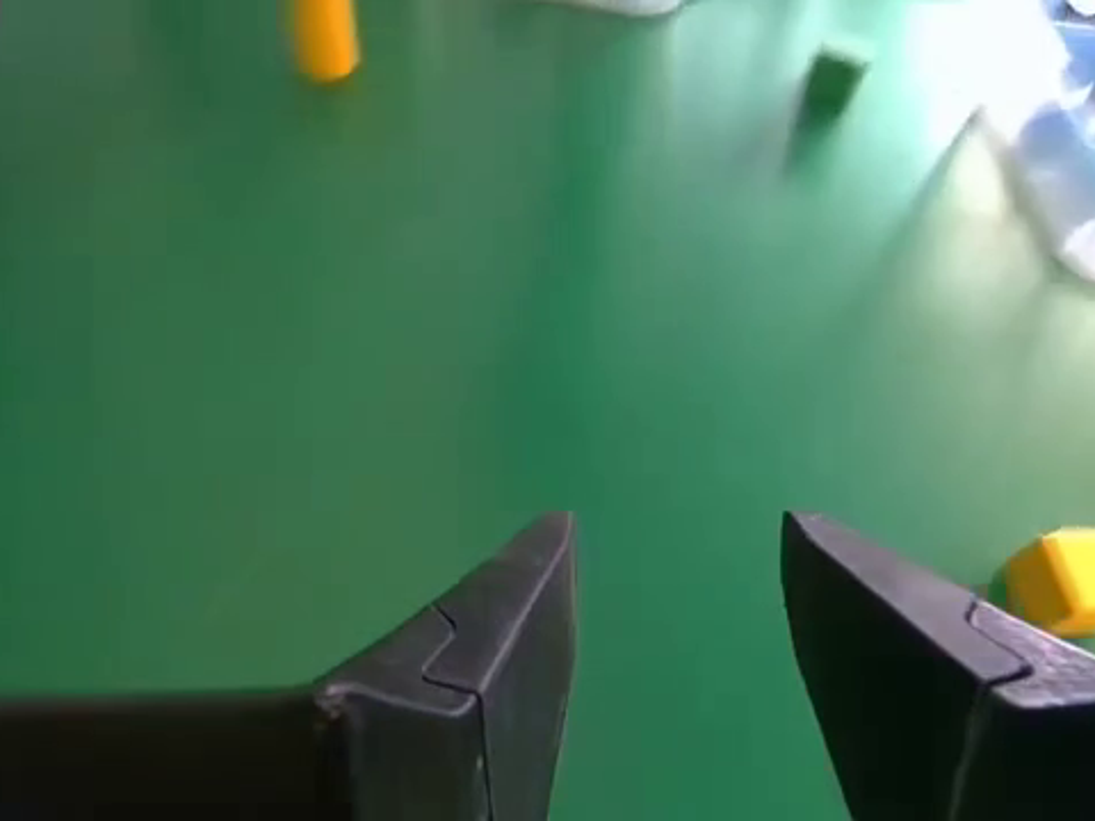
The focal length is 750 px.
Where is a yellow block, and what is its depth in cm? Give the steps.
Location: (327, 49)
Endpoints: (297, 42), (356, 35)
Size in pixels = sqrt((356 - 297)**2 + (42 - 35)**2) = 59 px
Real size ~ 3.1 cm
Depth = focal length * real size / size in pixels = 750 * 3.1 / 59 = 39.4 cm
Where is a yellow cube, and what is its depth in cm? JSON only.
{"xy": [1077, 589], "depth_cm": 26.2}
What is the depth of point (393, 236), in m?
0.357
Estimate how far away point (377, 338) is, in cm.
32.0
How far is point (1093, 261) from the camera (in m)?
0.414
